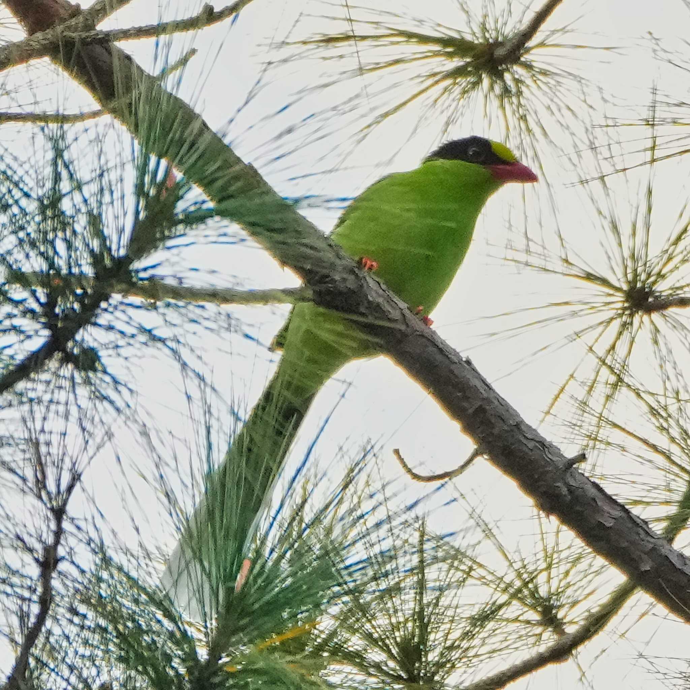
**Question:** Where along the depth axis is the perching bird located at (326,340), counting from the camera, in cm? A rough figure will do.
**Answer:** 76cm.

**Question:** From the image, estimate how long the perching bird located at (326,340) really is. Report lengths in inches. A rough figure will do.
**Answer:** 12in.

